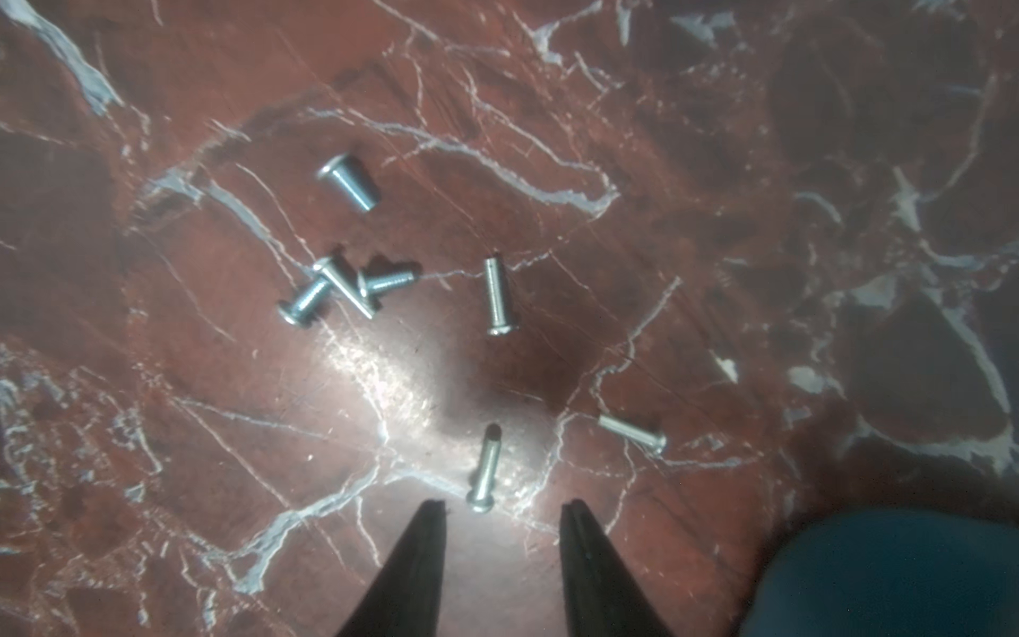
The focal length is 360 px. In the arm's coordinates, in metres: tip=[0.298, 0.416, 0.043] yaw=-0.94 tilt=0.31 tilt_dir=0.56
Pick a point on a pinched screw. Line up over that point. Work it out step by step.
Pinched screw: pixel (479, 498)
Where the gripper would land: (502, 456)
Gap right in the image ≈ -0.008 m
Gap up in the image ≈ -0.015 m
Image right, in the arm's axes = (cos(yaw), sin(yaw)) = (cos(-0.94), sin(-0.94)) = (0.590, -0.808)
Image up, in the arm's axes = (-sin(yaw), cos(yaw)) = (0.808, 0.590)
Move = gap right × image right + gap up × image up = -0.008 × (0.590, -0.808) + (-0.015) × (0.808, 0.590) = (-0.017, -0.002) m
Goal = tip + move = (0.298, 0.416) + (-0.017, -0.002) = (0.281, 0.414) m
Distance to move = √((-0.017)² + (-0.002)²) = 0.017 m
Lined up to begin with (within 0.02 m)? 0.017 < 0.02, so yes
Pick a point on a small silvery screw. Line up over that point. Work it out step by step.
Small silvery screw: pixel (653, 441)
Where the gripper would land: (502, 456)
Gap right in the image ≈ 0.049 m
Gap up in the image ≈ 0.008 m
Image right, in the arm's axes = (cos(yaw), sin(yaw)) = (cos(-0.94), sin(-0.94)) = (0.590, -0.808)
Image up, in the arm's axes = (-sin(yaw), cos(yaw)) = (0.808, 0.590)
Move = gap right × image right + gap up × image up = 0.049 × (0.590, -0.808) + 0.008 × (0.808, 0.590) = (0.035, -0.035) m
Goal = tip + move = (0.298, 0.416) + (0.035, -0.035) = (0.333, 0.381) m
Distance to move = √(0.035² + (-0.035)²) = 0.049 m
Lined up to begin with (within 0.02 m)? 0.049 ≥ 0.02, so no
